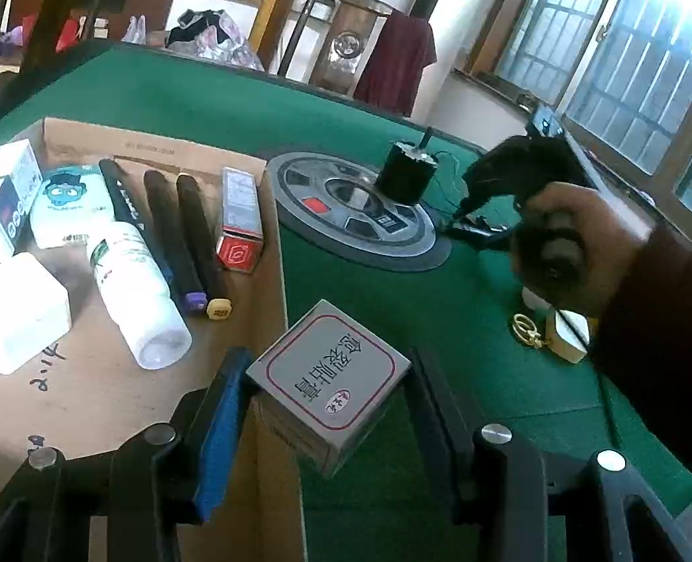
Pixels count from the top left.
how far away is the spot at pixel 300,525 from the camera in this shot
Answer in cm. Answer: Roughly 11.8 centimeters.
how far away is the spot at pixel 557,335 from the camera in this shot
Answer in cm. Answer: Roughly 33.2 centimeters.
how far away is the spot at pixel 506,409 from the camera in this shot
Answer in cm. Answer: Roughly 26.0 centimeters.
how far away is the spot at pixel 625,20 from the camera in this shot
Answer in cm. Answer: Roughly 118.1 centimeters.
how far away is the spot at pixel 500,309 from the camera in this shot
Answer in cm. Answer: Roughly 35.8 centimeters.
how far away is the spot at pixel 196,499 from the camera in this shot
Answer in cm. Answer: Roughly 6.1 centimeters.
